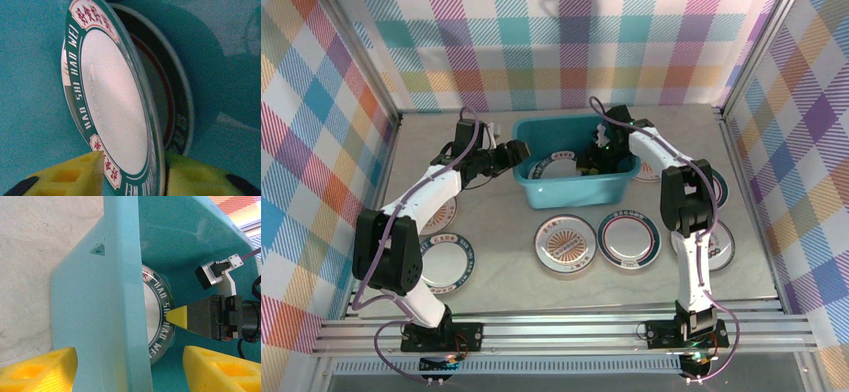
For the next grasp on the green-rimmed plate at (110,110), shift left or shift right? left
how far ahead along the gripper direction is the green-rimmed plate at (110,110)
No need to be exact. Approximately 0.06 m.
